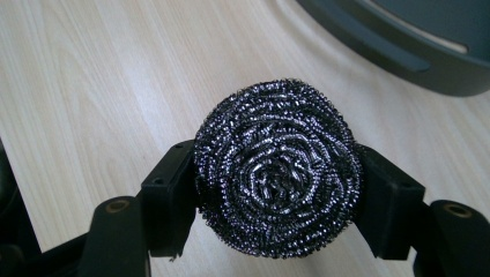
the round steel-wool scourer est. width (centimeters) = 4
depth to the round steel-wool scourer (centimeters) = 6
